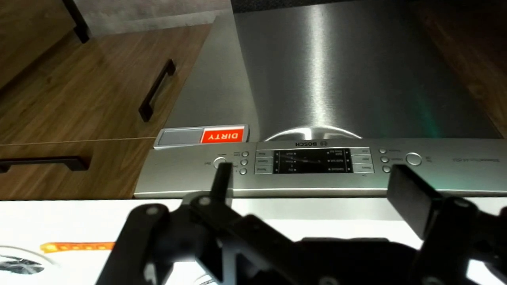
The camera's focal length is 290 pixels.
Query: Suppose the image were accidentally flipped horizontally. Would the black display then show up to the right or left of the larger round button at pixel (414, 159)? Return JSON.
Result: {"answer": "right"}
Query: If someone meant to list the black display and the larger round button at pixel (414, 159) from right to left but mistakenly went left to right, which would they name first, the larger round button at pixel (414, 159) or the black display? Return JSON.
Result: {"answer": "the black display"}
